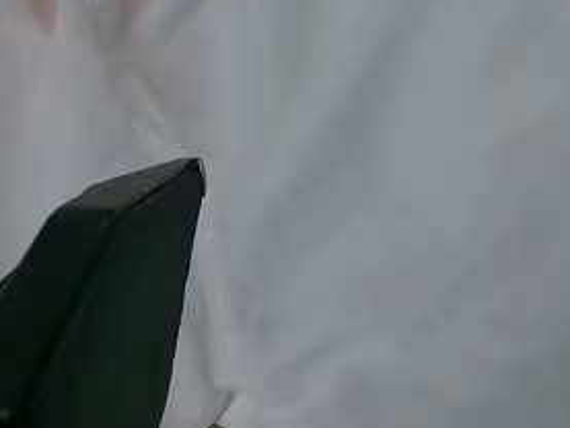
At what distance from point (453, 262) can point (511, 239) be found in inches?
0.62

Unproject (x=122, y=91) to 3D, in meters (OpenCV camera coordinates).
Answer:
(-0.055, -0.042, 0.284)

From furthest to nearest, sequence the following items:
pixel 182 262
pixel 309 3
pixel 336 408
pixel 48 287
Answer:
pixel 309 3
pixel 336 408
pixel 182 262
pixel 48 287

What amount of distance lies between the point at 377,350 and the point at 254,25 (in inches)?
4.80

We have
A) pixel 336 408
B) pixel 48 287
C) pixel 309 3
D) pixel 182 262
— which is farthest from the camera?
pixel 309 3

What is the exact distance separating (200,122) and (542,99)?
0.11 meters

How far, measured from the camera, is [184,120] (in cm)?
26.5

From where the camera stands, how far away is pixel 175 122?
0.27 metres

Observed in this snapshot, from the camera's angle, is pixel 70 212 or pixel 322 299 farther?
pixel 322 299

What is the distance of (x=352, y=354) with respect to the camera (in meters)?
0.21

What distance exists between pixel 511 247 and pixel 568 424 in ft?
0.15

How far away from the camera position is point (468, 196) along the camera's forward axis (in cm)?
20.9

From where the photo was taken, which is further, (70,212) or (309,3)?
(309,3)

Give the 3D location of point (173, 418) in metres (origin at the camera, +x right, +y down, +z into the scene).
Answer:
(-0.028, 0.053, 0.223)

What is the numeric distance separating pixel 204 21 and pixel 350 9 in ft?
0.18

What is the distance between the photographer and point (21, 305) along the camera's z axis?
7.1cm

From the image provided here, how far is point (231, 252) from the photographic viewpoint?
23.5 centimetres

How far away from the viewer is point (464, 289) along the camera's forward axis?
200 millimetres

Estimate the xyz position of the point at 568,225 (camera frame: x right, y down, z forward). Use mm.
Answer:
(70, 3, 193)

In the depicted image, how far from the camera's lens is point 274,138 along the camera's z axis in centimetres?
24.5

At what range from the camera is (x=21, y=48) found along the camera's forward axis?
0.32 meters

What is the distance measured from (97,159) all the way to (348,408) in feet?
0.41

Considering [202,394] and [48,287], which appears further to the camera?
[202,394]
